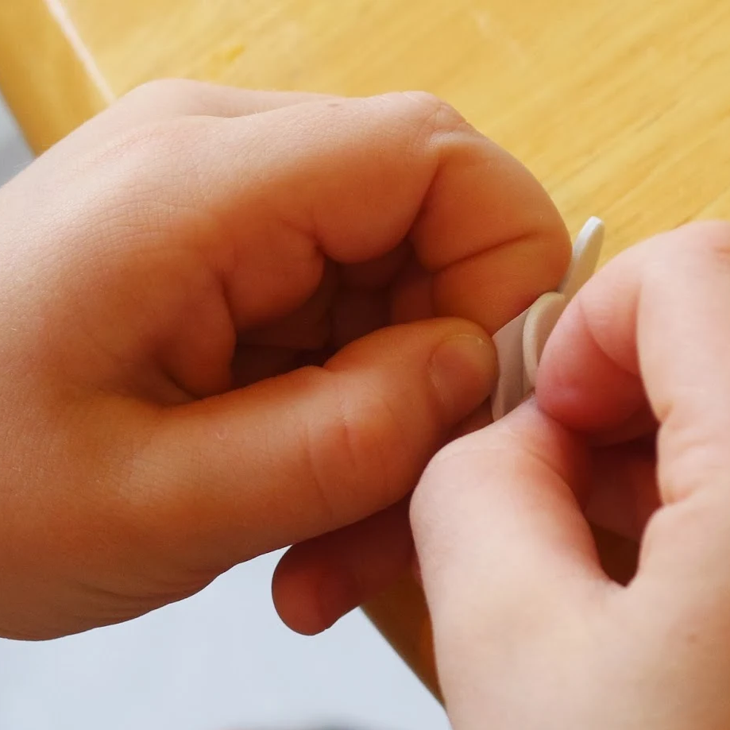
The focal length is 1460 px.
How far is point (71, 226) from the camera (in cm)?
16.1
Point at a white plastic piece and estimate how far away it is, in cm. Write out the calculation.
Position in the image: (541, 324)
Endpoints: (492, 411), (599, 220)
Size in the image = sqrt((599 - 492)**2 + (411 - 220)**2) = 219 px
Physical size ~ 2.6 cm
Depth = focal length * physical size / size in the image = 1460 * 2.6 / 219 = 17.3 cm
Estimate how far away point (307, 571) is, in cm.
18.5
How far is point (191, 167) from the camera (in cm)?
16.4
